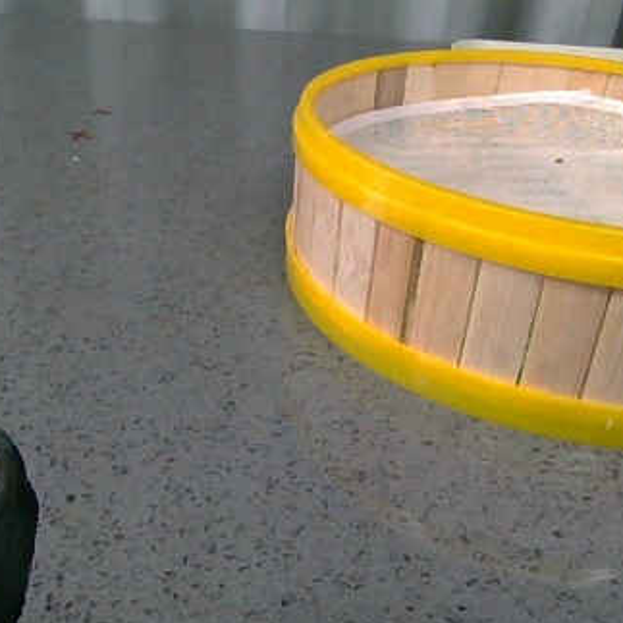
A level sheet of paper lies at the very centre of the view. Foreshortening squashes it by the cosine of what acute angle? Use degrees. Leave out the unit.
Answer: 60
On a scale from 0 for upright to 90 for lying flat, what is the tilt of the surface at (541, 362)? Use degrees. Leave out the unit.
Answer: 2
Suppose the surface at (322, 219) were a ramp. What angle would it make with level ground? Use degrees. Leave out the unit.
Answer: 87
